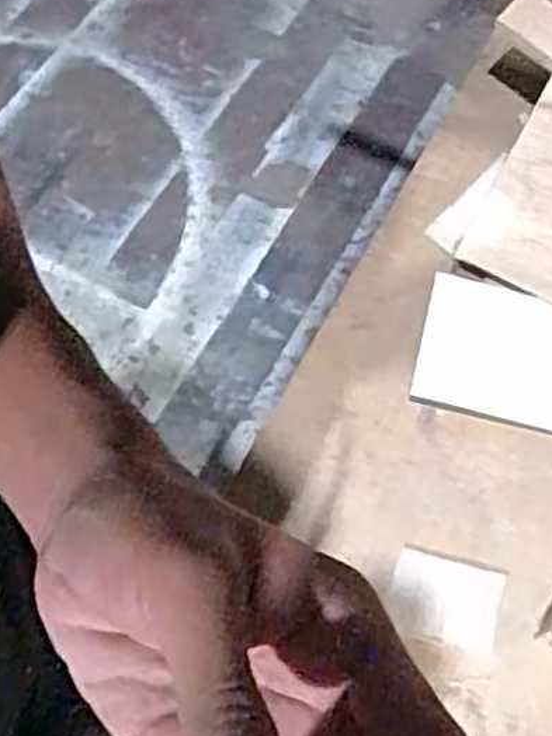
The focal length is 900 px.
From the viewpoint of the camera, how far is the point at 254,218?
1.635 m

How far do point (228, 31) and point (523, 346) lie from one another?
128.4cm

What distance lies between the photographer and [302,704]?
25.1 centimetres

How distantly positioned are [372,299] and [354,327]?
0.030 metres

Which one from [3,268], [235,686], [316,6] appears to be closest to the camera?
[235,686]

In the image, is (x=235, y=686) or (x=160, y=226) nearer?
(x=235, y=686)

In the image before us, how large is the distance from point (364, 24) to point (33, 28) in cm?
66.3

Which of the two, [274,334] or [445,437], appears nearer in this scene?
[445,437]

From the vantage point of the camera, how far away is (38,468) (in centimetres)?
29.4

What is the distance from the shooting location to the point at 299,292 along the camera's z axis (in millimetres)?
1577

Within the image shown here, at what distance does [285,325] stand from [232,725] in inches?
53.68

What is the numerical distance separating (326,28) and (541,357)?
1.243 m

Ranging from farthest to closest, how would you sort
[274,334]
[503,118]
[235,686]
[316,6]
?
[316,6], [274,334], [503,118], [235,686]

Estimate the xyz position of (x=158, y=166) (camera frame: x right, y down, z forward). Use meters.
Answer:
(-0.223, -0.385, 1.691)

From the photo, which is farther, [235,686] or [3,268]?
[3,268]

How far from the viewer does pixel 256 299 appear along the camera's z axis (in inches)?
62.69

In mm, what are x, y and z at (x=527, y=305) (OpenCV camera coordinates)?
(200, -50, 701)

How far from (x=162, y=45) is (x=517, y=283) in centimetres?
126.2

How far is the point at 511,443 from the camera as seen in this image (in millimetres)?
701

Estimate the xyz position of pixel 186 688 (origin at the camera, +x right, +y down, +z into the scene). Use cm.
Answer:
(-2.1, 7.4, 21.9)

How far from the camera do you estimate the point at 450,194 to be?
77.6cm

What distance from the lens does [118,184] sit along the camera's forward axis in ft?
5.445

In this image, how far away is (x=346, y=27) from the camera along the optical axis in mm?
1721
